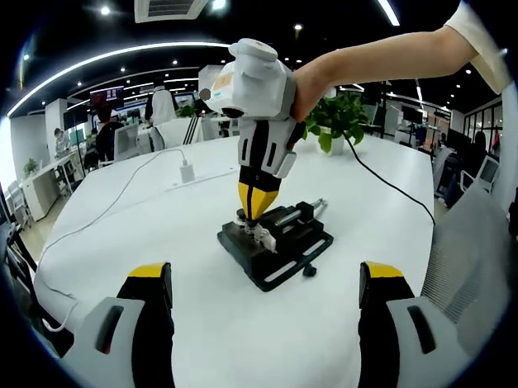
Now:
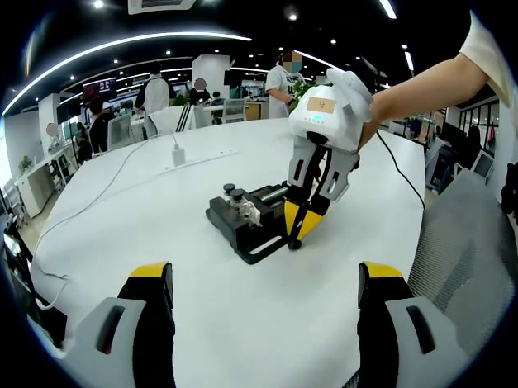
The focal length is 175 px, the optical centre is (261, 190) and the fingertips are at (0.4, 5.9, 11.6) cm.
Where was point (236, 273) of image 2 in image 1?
[250, 300]
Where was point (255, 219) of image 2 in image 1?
[270, 246]
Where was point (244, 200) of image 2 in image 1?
[259, 226]
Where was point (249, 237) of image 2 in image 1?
[264, 265]
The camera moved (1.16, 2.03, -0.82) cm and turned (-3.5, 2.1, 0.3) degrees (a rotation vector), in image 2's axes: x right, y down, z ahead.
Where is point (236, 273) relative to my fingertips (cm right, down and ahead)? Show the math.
In image 1: (250, 300)
Lens distortion: too large to triangulate
Estimated depth ≈ 19.5 cm
Right of the camera ≈ -3.1 cm
Down from the camera ≈ 10.1 cm
Offset = (right, down, depth) - fingertips = (-3.1, 10.1, 19.5) - (0.4, 5.9, 11.6) = (-3.5, 4.2, 7.9) cm
Would the fingertips close on that exact spot? no
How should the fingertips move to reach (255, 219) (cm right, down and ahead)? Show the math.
In image 1: (270, 246)
Lens distortion: too large to triangulate
Estimated depth ≈ 22.9 cm
Right of the camera = (x - centre x) × depth / focal length = (255 - 261) × 22.9 / 175 = -0.8 cm
Down from the camera = (y - centre y) × depth / focal length = (219 - 190) × 22.9 / 175 = 3.8 cm
Offset = (right, down, depth) - fingertips = (-0.8, 3.8, 22.9) - (0.4, 5.9, 11.6) = (-1.2, -2.1, 11.3) cm
Would the fingertips close on that exact spot? no
